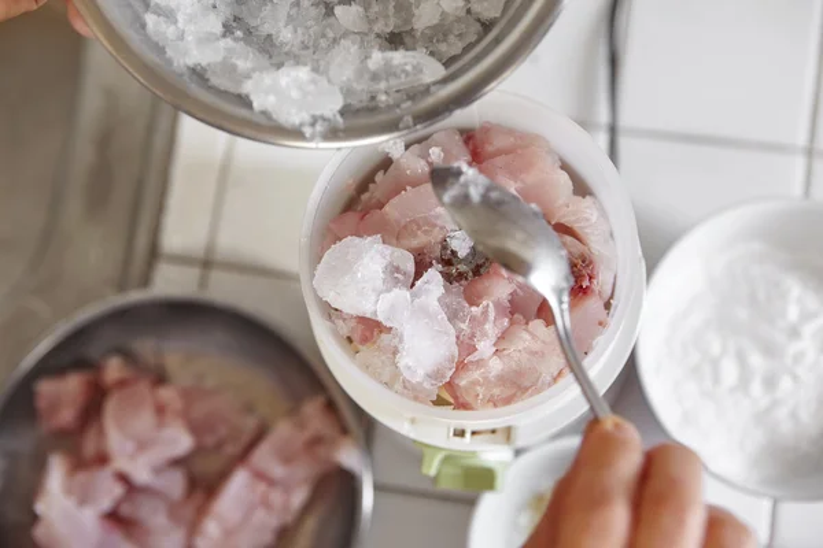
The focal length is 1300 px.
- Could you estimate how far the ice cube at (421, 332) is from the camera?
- 425 mm.
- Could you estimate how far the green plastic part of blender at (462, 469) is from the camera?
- 493 mm.
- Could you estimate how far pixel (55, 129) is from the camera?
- 631 mm.
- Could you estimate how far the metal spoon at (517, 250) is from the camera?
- 408 mm.
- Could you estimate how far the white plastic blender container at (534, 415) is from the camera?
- 439 mm.
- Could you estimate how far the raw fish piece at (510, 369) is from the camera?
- 438 mm.
